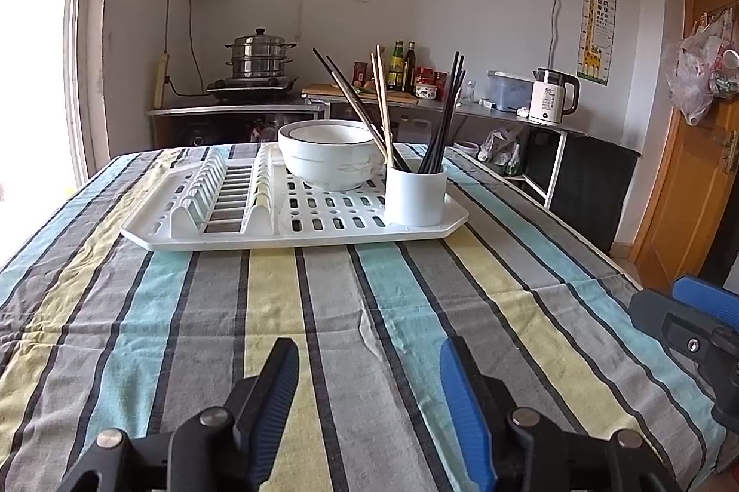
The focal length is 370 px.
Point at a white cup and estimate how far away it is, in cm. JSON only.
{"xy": [414, 197], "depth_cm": 38.1}
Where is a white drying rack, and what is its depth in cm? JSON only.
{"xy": [218, 203], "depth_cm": 42.6}
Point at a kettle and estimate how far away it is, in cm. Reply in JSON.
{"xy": [546, 108], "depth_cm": 130.0}
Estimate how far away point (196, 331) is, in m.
0.24
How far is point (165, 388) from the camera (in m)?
0.19
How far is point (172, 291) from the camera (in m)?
0.28
